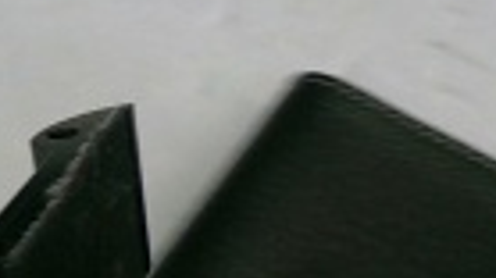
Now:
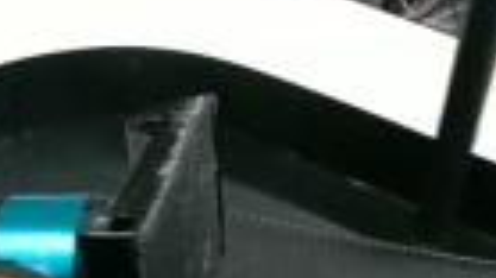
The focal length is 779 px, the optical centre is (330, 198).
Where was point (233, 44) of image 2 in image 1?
out of view
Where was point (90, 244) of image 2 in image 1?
on the gripper
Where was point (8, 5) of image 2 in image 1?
out of view
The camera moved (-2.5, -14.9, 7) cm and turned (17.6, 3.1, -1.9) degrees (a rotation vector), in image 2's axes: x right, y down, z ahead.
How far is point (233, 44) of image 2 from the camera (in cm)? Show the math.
In image 1: out of view, so can't triangulate
Estimated depth ≈ 32.4 cm
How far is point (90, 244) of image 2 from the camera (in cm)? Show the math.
In image 1: it moves with the camera, so can't triangulate
Estimated depth ≈ 7.8 cm
